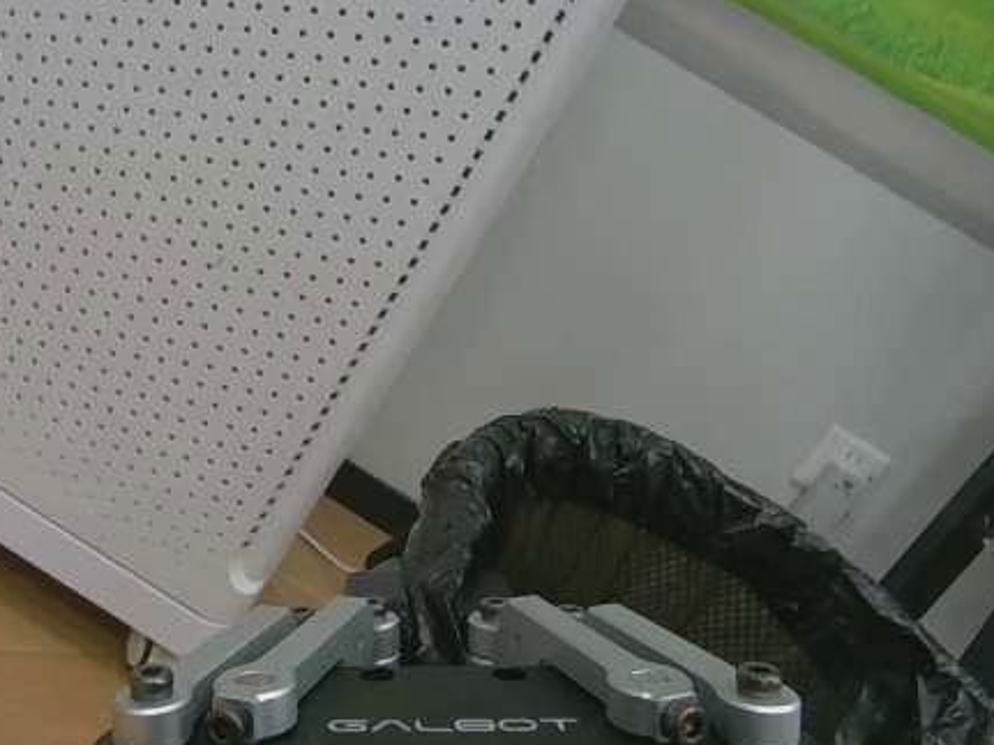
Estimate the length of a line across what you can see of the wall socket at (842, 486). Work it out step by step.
Actual span ≈ 7.9 cm
Endpoints: (808, 458), (861, 502)
Span in the image = sqrt((861 - 808)^2 + (502 - 458)^2) = 69 px
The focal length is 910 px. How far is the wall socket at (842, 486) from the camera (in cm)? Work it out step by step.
Depth = focal length * actual span / span in the image = 910 * 7.9 / 69 = 104.2 cm
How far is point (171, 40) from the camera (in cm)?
60.8
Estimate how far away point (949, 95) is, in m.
0.988
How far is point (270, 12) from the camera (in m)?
0.593
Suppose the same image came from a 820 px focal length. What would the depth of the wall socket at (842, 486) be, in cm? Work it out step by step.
Depth = focal length * actual span / span in the image = 820 * 7.9 / 69 = 93.9 cm
